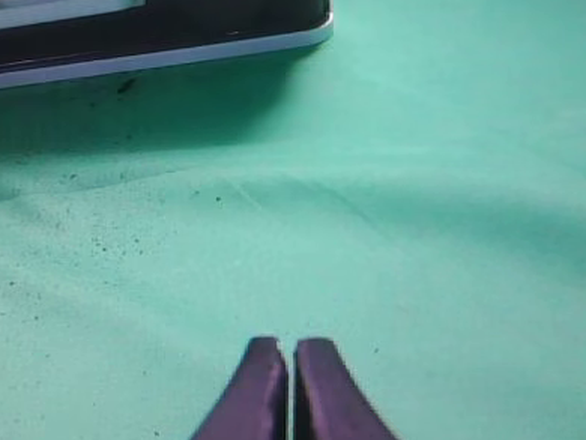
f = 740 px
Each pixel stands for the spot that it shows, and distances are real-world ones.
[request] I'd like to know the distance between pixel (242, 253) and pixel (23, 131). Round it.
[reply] Approximately 20 cm.
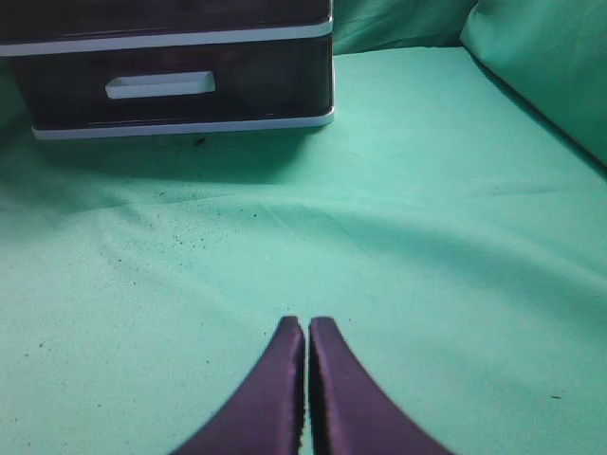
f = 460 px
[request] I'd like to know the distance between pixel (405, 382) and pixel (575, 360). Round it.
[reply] Approximately 9 cm.
